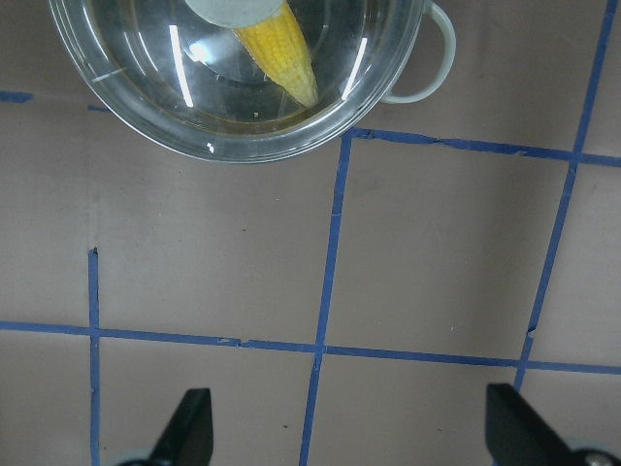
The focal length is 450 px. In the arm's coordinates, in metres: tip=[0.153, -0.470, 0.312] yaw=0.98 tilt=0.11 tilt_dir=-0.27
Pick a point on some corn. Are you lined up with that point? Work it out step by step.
Corn: at (275, 43)
Where the gripper would land: (314, 230)
Error right in the picture ~ -0.030 m
Error up in the picture ~ 0.163 m
Picture right, in the arm's axes = (cos(yaw), sin(yaw)) = (cos(0.98), sin(0.98)) = (0.557, 0.830)
Picture up, in the arm's axes = (-sin(yaw), cos(yaw)) = (-0.830, 0.557)
Move = error right * picture right + error up * picture up = -0.030 * (0.557, 0.830) + 0.163 * (-0.830, 0.557) = (-0.152, 0.066) m
New position = tip + move = (0.153, -0.470) + (-0.152, 0.066) = (0.001, -0.404) m
Length of the move = sqrt((-0.152)**2 + 0.066**2) = 0.166 m
Lined up (within 0.02 m)? 0.166 >= 0.02, so no
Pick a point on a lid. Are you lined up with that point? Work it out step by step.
Lid: at (186, 80)
Where the gripper would land: (314, 230)
Error right in the picture ~ -0.111 m
Error up in the picture ~ 0.146 m
Picture right, in the arm's axes = (cos(yaw), sin(yaw)) = (cos(0.98), sin(0.98)) = (0.557, 0.830)
Picture up, in the arm's axes = (-sin(yaw), cos(yaw)) = (-0.830, 0.557)
Move = error right * picture right + error up * picture up = -0.111 * (0.557, 0.830) + 0.146 * (-0.830, 0.557) = (-0.183, -0.011) m
New position = tip + move = (0.153, -0.470) + (-0.183, -0.011) = (-0.030, -0.481) m
Length of the move = sqrt((-0.183)**2 + (-0.011)**2) = 0.183 m
Lined up (within 0.02 m)? 0.183 >= 0.02, so no
